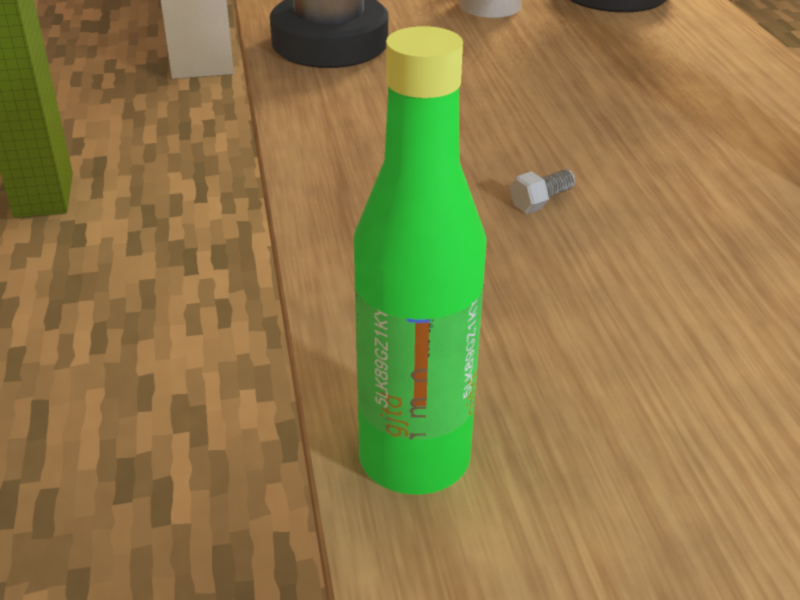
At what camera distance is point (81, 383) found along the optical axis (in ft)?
4.843

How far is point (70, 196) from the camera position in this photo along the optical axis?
190.1 cm

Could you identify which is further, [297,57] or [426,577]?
[297,57]

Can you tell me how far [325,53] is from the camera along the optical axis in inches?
35.44

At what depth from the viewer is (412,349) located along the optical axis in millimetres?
442

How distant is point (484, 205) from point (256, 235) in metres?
1.124

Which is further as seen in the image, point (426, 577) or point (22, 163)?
point (22, 163)

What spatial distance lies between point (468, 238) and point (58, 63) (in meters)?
2.220

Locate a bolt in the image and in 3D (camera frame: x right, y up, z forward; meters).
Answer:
[539, 189], at (0.100, 0.079, 0.703)

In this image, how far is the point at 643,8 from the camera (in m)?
1.026

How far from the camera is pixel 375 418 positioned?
1.572 feet

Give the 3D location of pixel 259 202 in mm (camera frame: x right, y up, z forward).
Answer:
(-271, 188, 1889)

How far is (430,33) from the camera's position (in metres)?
0.391

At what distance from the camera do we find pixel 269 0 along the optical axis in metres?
1.049

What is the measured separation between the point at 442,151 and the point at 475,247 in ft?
0.160

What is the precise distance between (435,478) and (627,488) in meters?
0.100

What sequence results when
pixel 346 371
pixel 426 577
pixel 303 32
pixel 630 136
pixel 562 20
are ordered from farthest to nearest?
pixel 562 20 > pixel 303 32 > pixel 630 136 > pixel 346 371 > pixel 426 577

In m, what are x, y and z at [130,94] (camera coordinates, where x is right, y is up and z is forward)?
(-0.622, 0.474, 2.258)
